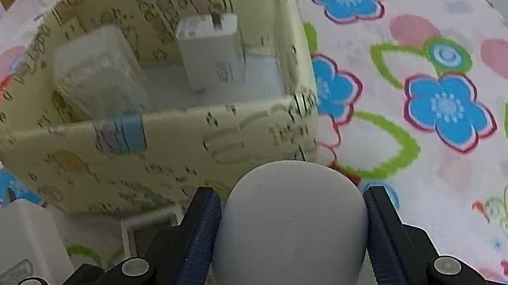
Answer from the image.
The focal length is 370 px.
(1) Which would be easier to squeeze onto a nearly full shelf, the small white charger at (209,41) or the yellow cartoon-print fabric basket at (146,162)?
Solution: the small white charger
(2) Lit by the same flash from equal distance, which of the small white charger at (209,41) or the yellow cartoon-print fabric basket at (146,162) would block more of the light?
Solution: the yellow cartoon-print fabric basket
